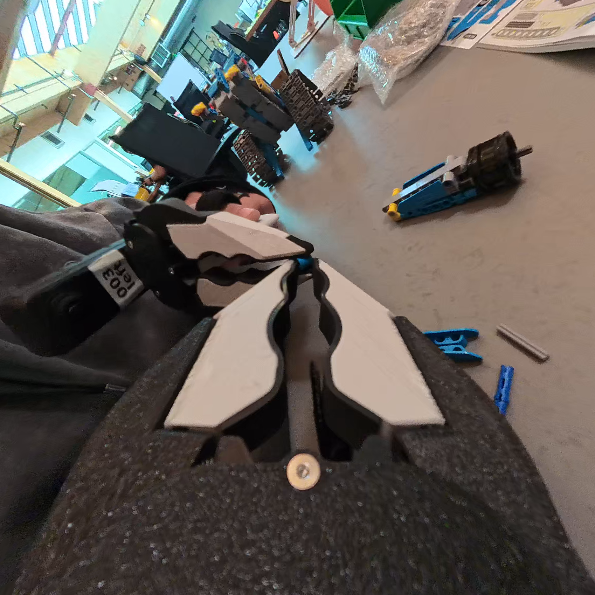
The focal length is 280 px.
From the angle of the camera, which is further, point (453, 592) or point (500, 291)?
point (500, 291)

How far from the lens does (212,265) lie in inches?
8.62

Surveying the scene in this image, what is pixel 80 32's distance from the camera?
4857 millimetres

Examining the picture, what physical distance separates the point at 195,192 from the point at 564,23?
30.8 centimetres

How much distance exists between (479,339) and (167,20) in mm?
6999

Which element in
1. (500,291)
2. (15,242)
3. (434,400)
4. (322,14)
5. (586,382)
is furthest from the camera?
(322,14)

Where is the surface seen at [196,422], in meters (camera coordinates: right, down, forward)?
(-0.023, 0.028, 0.065)

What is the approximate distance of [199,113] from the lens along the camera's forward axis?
375mm

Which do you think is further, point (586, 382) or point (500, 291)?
point (500, 291)

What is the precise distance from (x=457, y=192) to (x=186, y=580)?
8.78 inches

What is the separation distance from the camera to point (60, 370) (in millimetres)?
233

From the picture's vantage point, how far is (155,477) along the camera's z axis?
56 millimetres

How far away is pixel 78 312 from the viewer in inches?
7.40

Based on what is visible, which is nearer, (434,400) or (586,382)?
(434,400)

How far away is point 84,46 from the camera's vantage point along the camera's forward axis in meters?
4.902

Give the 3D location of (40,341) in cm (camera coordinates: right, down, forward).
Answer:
(-14.9, 2.5, 17.0)

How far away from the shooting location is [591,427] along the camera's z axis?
10.6cm

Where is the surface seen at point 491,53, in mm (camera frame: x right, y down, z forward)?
(178, -224, 246)

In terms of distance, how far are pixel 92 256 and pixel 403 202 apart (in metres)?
0.234

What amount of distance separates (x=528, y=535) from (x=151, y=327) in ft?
1.076

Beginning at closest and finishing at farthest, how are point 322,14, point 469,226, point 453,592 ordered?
point 453,592 → point 469,226 → point 322,14

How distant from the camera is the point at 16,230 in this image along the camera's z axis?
280mm

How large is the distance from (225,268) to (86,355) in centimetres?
16.0
